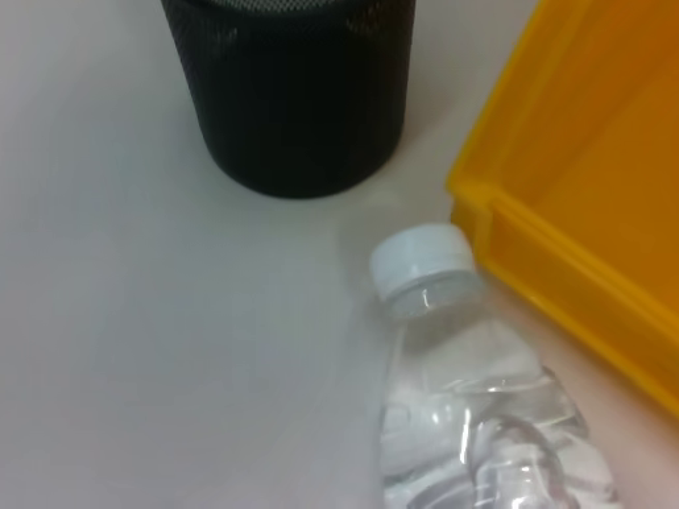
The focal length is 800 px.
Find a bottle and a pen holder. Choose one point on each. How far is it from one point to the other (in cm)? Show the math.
Bottle: pixel (489, 422), depth ≈ 23.5 cm
Pen holder: pixel (285, 74), depth ≈ 22.7 cm
Difference across the image ≈ 11.7 cm
Depth difference = 23.5 - 22.7 = 0.8 cm
Distance = √(difference across the image² + depth difference²) = √(11.7² + 0.8²) = 11.7 cm
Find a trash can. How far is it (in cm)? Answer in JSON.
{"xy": [636, 168], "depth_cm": 29.6}
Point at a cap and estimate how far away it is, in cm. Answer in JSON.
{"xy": [423, 265], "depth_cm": 23.4}
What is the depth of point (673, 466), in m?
0.247
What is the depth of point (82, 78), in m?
0.320
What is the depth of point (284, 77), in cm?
22.9
